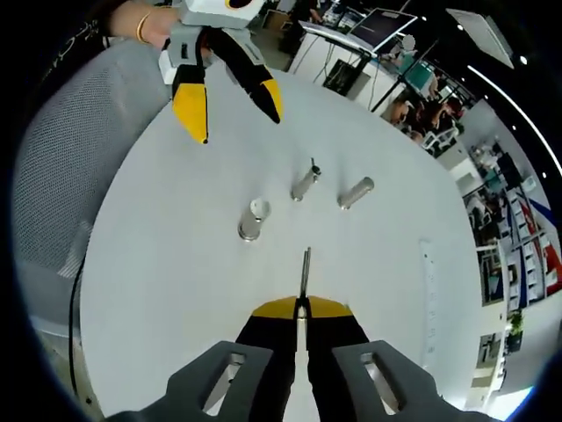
Work out how far pixel 260,212 is from the camera's viewpoint.
(1) 233 mm
(2) 161 mm
2
Tell me whether pixel 439,172 is closer to the camera than pixel 441,253.
(1) No
(2) Yes
1
Using depth, how far is pixel 439,172 from pixel 435,212?
(1) 320 mm
(2) 564 mm
(3) 994 mm
1
How much deeper does pixel 240,102 sit in the image than pixel 166,307?
(1) 48 mm
(2) 164 mm
(3) 89 mm
(4) 26 mm
2
Find the depth of pixel 342,144.
(1) 361 mm
(2) 785 mm
1
Is pixel 435,212 less than 200 mm away from where the picture was taken?
(1) No
(2) Yes
1
I need the actual distance from pixel 240,102 to pixel 441,253, not the on-screen one.
(1) 590 mm
(2) 272 mm
(3) 58 mm
(4) 126 mm
1
